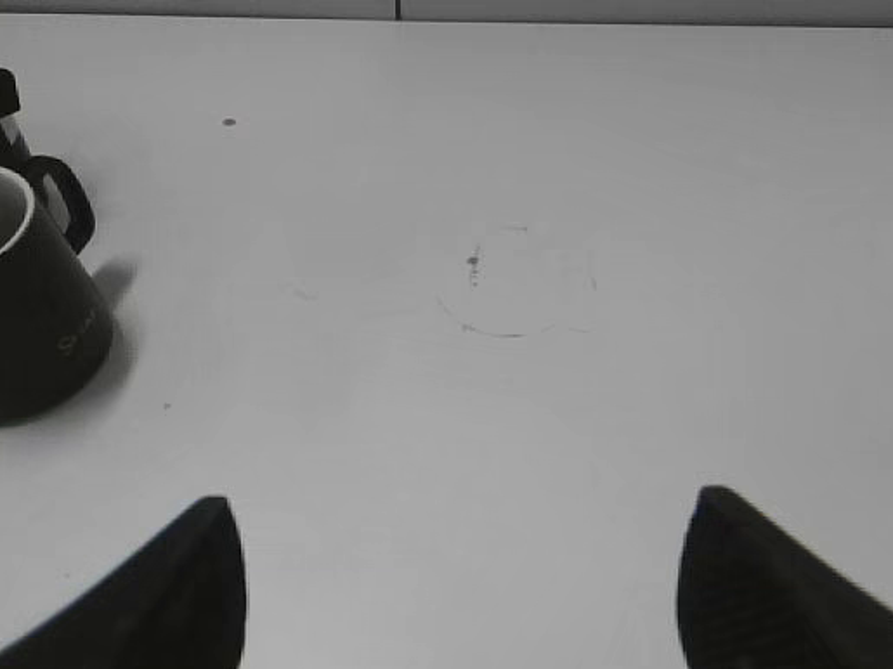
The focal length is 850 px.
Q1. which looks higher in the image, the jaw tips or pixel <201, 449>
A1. Pixel <201, 449>.

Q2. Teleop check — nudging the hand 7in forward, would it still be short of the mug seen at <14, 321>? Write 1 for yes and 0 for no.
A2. 1

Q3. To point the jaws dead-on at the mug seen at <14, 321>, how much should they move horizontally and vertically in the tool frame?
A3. 7in to the left / 2in down.

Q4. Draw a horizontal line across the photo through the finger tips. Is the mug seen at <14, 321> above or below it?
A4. Above.

